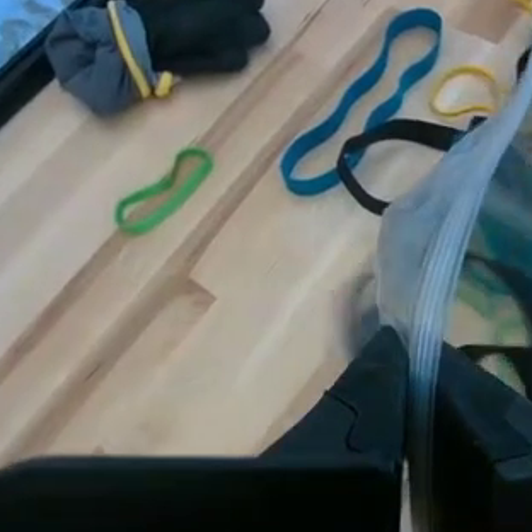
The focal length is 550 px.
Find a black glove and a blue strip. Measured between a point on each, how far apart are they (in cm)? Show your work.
Black glove: pixel (203, 19), depth: about 37.3 cm
Blue strip: pixel (420, 17), depth: about 38.5 cm
Offset across the image: about 14.9 cm
Depth offset = 38.5 - 37.3 = 1.2 cm
Total distance = sqrt(offset across the image^2 + depth offset^2) = sqrt(14.9^2 + 1.2^2) = 14.9 cm
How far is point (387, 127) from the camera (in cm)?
35.0
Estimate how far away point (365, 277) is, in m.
0.315
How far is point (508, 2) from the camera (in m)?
0.387
